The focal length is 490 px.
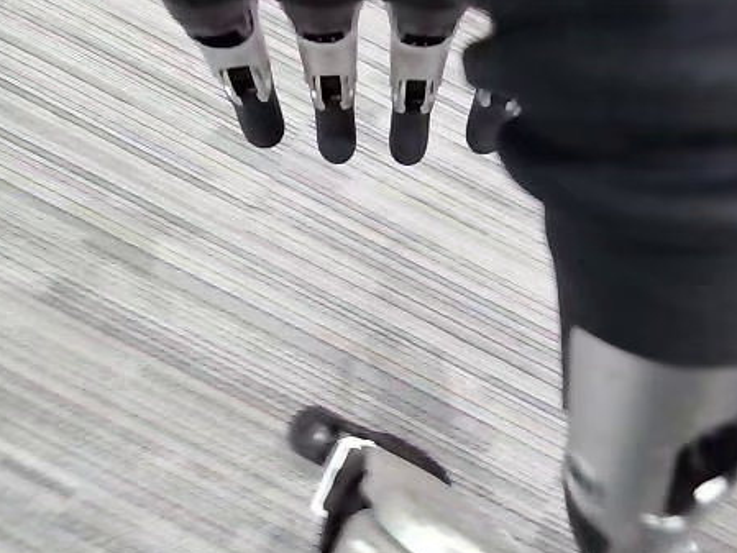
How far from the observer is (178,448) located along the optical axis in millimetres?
575

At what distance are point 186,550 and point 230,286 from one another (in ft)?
0.97

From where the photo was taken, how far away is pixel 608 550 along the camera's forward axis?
96 mm

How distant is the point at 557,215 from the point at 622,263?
1.0cm

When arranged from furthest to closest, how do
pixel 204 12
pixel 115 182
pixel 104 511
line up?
1. pixel 115 182
2. pixel 104 511
3. pixel 204 12

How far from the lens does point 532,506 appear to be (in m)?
0.58

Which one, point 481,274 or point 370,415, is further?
point 481,274

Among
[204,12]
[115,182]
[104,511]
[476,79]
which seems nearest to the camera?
[476,79]

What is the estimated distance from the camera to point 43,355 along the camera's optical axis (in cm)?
58.8

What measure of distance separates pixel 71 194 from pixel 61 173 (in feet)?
0.11

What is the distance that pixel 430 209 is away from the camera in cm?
66.1

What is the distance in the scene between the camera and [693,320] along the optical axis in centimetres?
6.2

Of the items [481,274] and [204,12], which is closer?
[204,12]

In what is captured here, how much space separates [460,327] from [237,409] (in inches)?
11.37

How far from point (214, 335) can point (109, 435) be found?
0.509 feet

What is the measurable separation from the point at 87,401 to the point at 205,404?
130 mm

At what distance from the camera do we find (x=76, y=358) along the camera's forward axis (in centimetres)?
59.0

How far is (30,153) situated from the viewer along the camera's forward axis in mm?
646

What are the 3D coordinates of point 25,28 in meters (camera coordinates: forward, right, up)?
(0.685, -0.461, 0.334)

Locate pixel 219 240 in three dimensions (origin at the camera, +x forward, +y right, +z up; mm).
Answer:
(633, -188, 46)

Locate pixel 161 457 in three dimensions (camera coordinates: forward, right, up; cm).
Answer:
(57.2, -23.3, -20.4)

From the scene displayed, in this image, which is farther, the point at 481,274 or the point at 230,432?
the point at 481,274

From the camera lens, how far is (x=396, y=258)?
644 millimetres
